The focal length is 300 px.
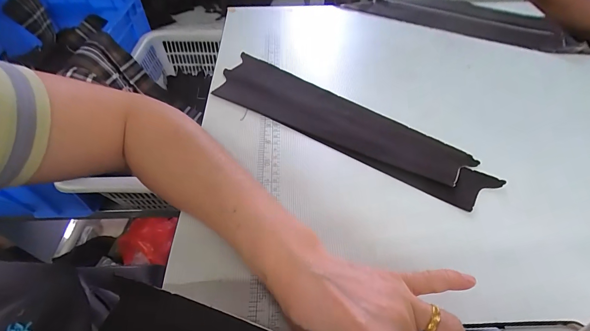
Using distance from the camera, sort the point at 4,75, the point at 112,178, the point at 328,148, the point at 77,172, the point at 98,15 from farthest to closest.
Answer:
1. the point at 98,15
2. the point at 112,178
3. the point at 328,148
4. the point at 77,172
5. the point at 4,75

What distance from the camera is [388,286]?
18.8 centimetres

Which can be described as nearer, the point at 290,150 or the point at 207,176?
the point at 207,176

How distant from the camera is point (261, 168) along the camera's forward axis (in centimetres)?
30.1

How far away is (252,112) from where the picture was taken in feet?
1.135

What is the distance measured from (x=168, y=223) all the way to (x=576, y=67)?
3.047ft

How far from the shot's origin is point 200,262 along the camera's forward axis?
0.786 feet

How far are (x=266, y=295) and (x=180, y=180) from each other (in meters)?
0.108

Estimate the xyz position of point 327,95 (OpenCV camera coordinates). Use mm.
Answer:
(40, -86, 370)

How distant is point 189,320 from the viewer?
204mm

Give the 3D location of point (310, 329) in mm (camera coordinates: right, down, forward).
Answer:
(9, 97, 177)

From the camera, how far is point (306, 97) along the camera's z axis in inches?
14.42

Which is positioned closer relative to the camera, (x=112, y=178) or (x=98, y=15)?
(x=112, y=178)

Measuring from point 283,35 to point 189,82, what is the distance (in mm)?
264

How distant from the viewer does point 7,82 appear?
0.195 metres

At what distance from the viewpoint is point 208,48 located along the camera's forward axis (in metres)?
0.705

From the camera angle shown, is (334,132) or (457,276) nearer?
(457,276)

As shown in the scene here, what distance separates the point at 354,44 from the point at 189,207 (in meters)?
0.687

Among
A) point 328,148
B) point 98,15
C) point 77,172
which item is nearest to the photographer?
point 77,172

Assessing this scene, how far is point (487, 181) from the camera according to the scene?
288mm

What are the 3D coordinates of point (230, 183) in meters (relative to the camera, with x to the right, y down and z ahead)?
(-0.050, 0.014, 0.232)

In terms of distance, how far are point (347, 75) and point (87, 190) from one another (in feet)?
2.550
